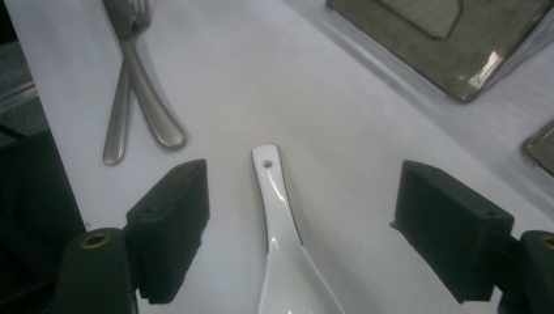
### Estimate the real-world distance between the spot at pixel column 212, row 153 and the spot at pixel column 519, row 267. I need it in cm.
around 16.0 cm

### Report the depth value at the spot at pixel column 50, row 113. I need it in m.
around 0.210 m

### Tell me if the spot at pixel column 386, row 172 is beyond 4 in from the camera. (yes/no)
yes

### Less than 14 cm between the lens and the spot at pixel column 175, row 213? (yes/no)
yes

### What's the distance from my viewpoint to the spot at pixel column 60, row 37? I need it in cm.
around 25.0 cm

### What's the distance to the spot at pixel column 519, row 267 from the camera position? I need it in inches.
around 2.4 in

